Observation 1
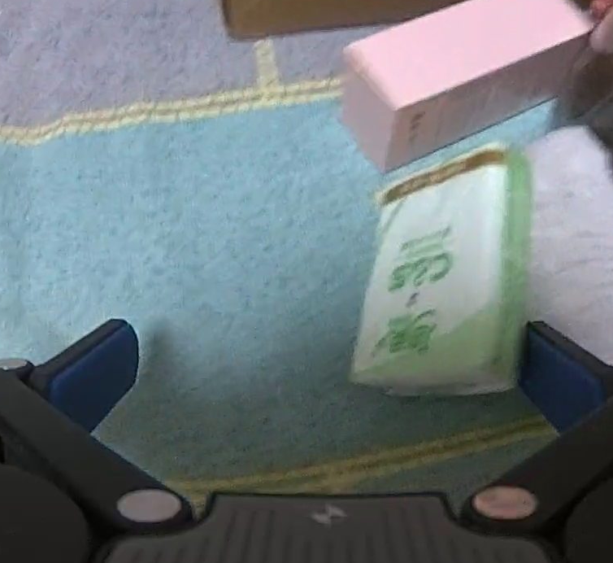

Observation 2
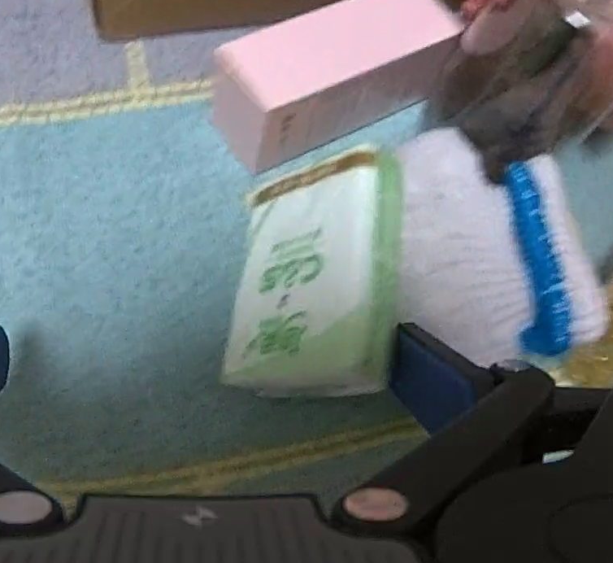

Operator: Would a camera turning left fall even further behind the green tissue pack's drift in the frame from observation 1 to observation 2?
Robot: no
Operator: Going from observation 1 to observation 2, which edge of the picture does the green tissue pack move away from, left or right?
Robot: right
